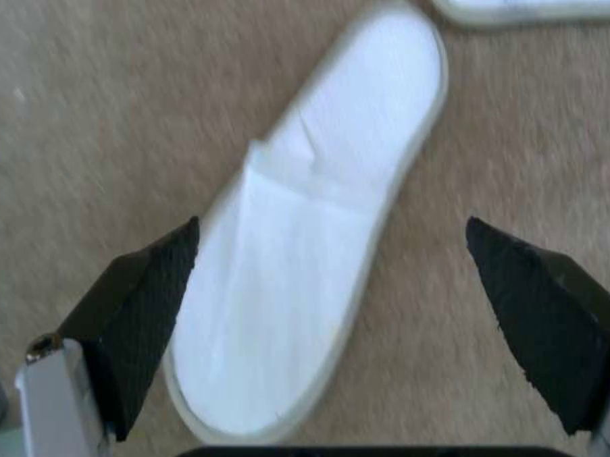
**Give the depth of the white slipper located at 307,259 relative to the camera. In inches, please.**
7.4

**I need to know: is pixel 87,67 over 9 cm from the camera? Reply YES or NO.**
YES.

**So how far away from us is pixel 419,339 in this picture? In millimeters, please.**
210

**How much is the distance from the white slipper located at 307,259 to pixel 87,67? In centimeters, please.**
18.7

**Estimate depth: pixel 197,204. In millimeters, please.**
218

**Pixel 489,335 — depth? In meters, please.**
0.213

